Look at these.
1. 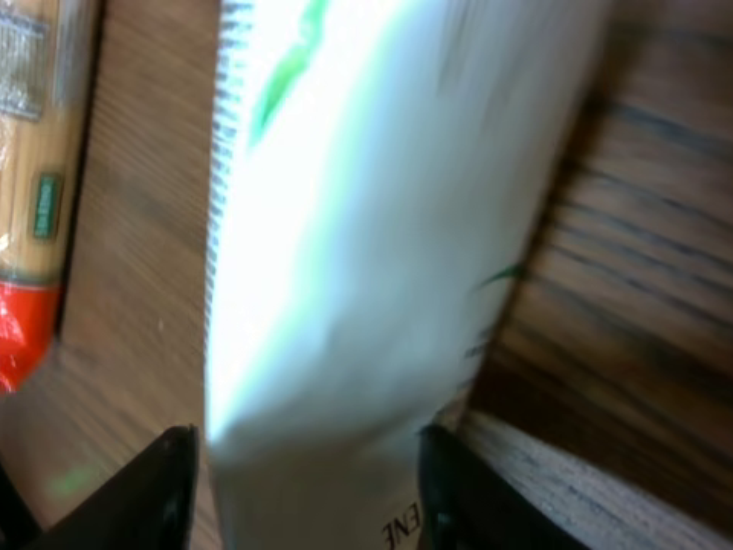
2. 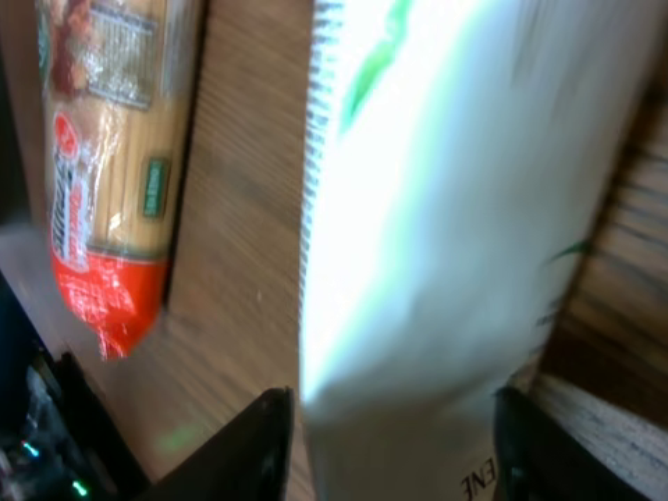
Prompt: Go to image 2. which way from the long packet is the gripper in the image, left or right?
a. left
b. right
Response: b.

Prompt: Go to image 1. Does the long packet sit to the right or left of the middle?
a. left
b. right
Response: a.

